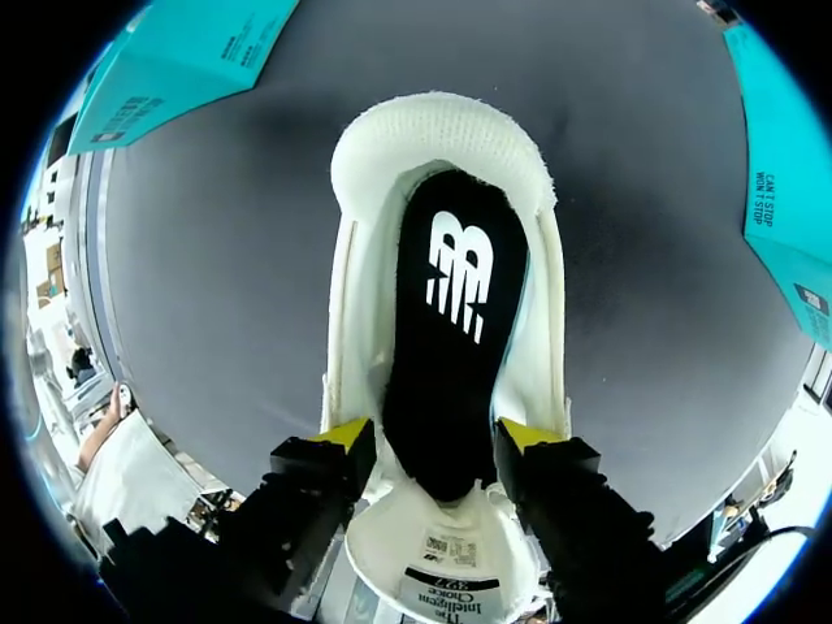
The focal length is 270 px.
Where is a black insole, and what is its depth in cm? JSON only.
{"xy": [463, 250], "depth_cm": 11.5}
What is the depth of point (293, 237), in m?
0.165
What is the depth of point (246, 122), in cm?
13.1
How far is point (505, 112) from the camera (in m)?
0.122
